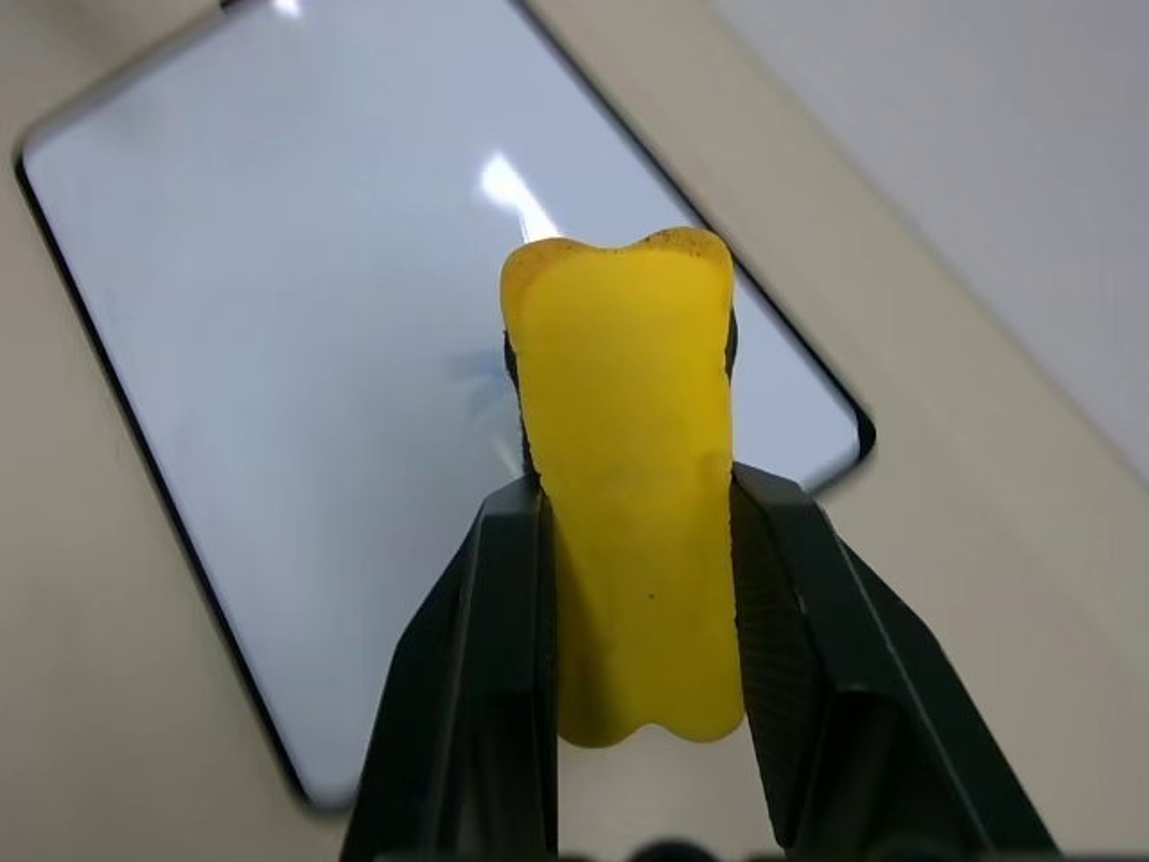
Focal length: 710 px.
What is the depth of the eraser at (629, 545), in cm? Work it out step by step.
Physical size ≈ 6.1 cm
Endpoints: (614, 248), (639, 728)
Size in the image = √((639 − 614)² + (728 − 248)²) = 481 px
Distance from the camera = focal length × physical size / size in the image = 710 × 6.1 / 481 = 9.0 cm
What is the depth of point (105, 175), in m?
0.270
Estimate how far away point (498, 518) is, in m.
0.083
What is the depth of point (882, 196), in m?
0.252
